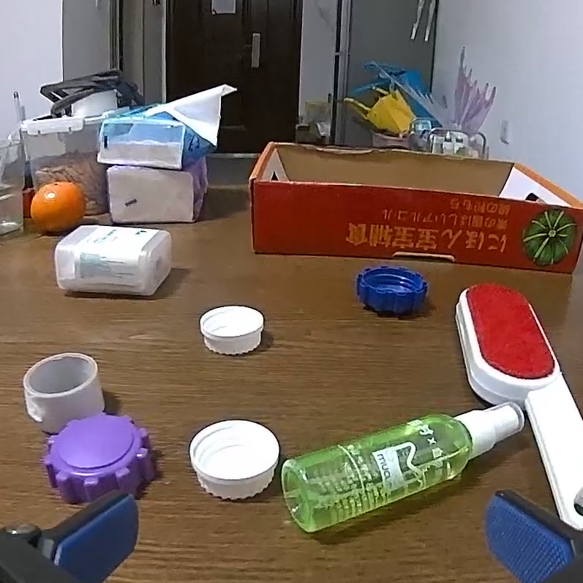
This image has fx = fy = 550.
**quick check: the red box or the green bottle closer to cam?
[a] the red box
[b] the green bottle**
b

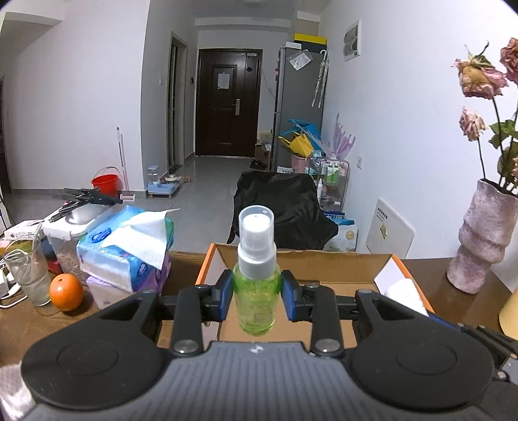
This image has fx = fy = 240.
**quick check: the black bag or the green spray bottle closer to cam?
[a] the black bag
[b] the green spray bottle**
b

